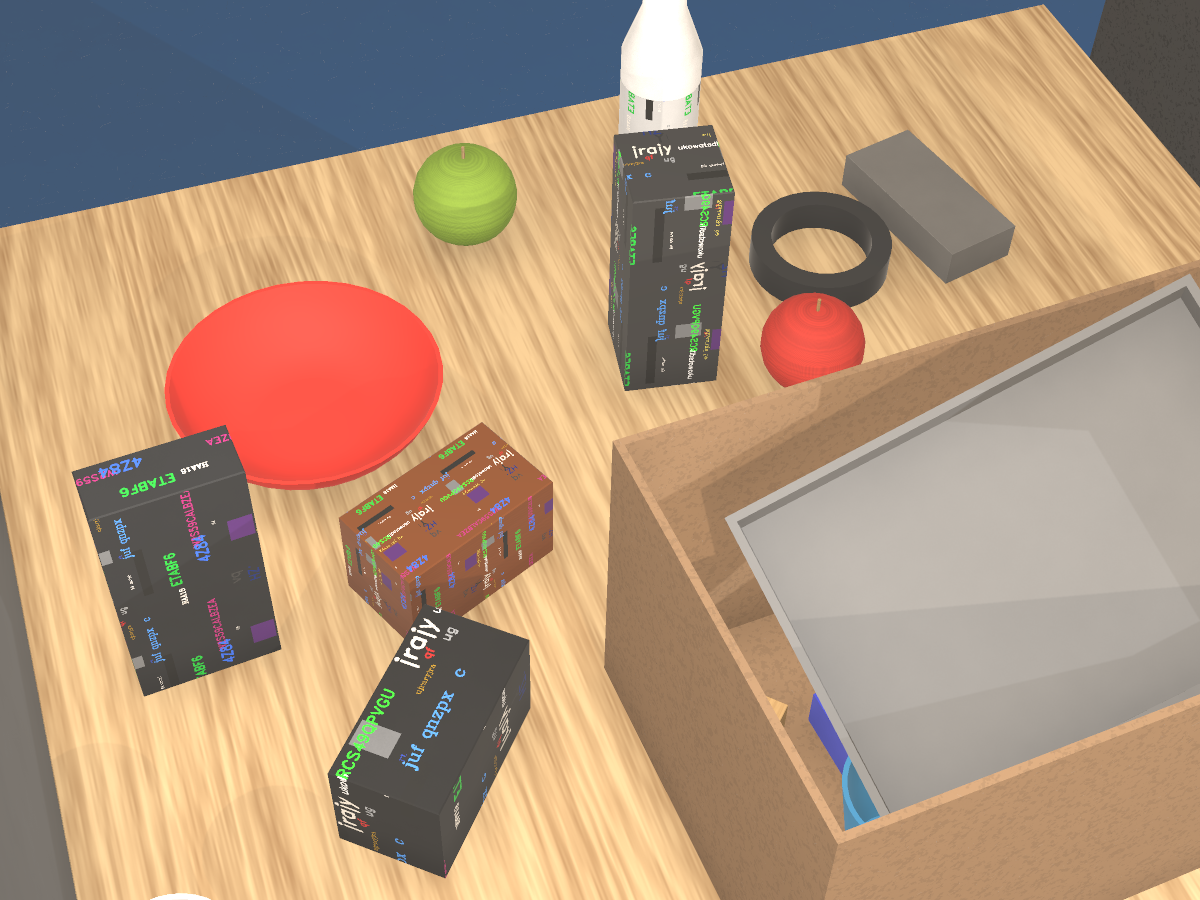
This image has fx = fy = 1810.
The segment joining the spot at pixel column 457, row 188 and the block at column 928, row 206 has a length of 1.2 ft.
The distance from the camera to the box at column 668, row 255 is 3.9 ft.
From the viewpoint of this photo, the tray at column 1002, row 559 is 3.2 ft away.
